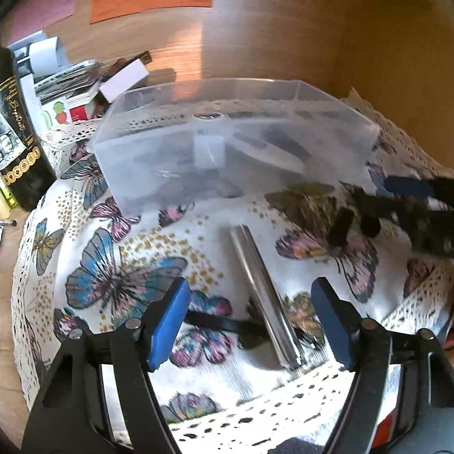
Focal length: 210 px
What's the grasp width for the silver cylinder at (264, 297)? Measure in inches. Number only. 0.6
Please tell me the depth of the silver cylinder at (264, 297) as seen from the camera. Measure in inches. Number only. 4.8
The butterfly-print cloth — depth? Measure in inches. Number only. 4.9
